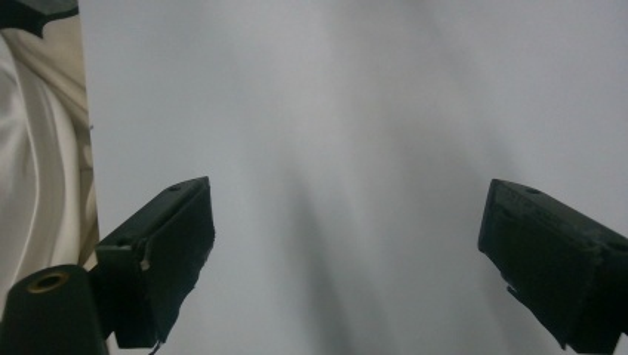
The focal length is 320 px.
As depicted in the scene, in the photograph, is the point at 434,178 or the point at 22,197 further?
the point at 22,197

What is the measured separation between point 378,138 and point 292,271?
0.084 metres

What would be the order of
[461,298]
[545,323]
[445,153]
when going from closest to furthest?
[545,323] < [461,298] < [445,153]

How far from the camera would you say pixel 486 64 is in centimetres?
18.8

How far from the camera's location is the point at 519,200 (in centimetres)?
7.9

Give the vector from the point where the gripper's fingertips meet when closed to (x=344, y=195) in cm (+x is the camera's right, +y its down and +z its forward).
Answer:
(0.7, 0.3, 5.7)

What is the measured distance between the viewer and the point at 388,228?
0.164 m

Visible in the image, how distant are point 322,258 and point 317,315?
2.7cm

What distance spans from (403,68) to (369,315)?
138mm

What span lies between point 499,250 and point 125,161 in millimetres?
184

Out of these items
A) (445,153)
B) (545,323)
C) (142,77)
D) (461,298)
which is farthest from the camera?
(142,77)

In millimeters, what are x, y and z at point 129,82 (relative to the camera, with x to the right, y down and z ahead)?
(-112, -58, 194)

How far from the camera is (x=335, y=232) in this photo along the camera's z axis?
0.165 metres

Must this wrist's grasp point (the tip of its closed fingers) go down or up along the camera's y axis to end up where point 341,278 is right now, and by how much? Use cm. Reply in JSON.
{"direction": "down", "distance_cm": 4.4}

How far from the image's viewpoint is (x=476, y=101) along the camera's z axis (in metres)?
0.182

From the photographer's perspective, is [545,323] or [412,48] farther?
[412,48]

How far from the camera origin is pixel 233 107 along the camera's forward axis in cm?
18.7

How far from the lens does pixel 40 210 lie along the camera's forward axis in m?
0.200

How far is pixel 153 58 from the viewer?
0.650 feet

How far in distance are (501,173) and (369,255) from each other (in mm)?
83

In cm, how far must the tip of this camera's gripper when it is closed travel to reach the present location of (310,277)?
6.4

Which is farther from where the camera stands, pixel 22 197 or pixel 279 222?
pixel 22 197

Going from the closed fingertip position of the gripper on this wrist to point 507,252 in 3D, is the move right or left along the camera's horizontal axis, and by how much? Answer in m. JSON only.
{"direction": "right", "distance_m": 0.041}

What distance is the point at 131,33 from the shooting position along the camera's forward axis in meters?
0.204

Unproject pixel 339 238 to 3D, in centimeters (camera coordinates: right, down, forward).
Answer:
(1.3, 3.1, 16.4)

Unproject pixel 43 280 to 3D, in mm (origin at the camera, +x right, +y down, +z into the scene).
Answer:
(-52, 20, 61)

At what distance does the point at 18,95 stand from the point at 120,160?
0.123 metres
